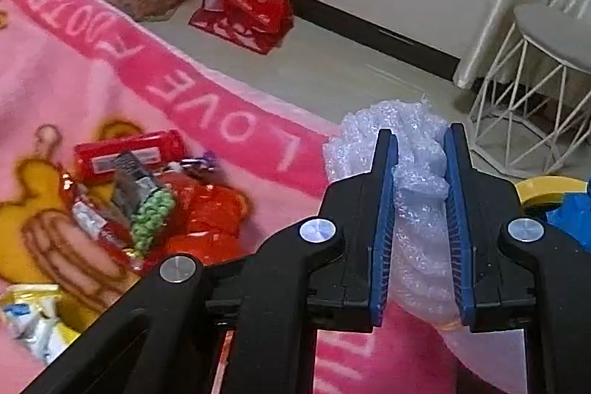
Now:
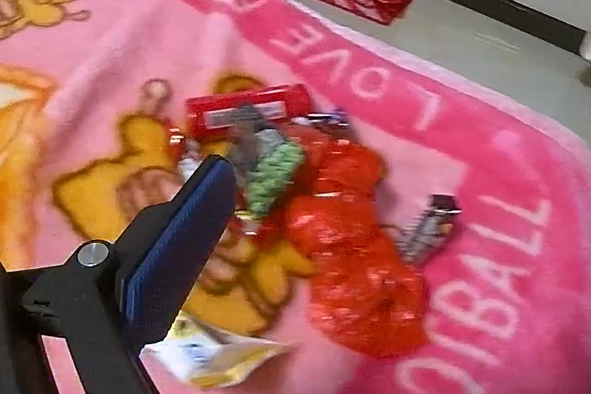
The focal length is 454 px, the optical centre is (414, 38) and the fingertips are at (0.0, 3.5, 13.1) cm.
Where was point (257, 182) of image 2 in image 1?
[138, 223]
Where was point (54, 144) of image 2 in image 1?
out of view
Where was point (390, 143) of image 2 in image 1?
[254, 183]
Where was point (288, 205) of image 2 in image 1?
[164, 243]
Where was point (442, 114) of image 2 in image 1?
[302, 156]
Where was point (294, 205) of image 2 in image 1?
[170, 243]
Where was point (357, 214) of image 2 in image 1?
[223, 251]
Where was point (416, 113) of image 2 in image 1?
[278, 155]
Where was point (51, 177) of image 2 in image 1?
out of view
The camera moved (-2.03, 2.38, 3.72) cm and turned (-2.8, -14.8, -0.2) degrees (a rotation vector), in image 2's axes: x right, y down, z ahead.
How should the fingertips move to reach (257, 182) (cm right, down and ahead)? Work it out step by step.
Same point in image 1: (138, 223)
Lens distortion: too large to triangulate
Estimated depth ~ 23.1 cm
Right of the camera ~ -8.7 cm
Down from the camera ~ 8.0 cm
Offset = (right, down, depth) - fingertips = (-8.7, 8.0, 23.1) - (0.0, 3.5, 13.1) = (-8.7, 4.5, 10.0) cm
Is that point where the fingertips would close? no
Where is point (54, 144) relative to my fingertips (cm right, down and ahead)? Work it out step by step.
Same point in image 1: out of view, so can't triangulate
Estimated depth ~ 22.7 cm
Right of the camera ~ -24.2 cm
Down from the camera ~ 7.2 cm
Offset = (right, down, depth) - fingertips = (-24.2, 7.2, 22.7) - (0.0, 3.5, 13.1) = (-24.2, 3.7, 9.6) cm
Is that point where the fingertips would close? no
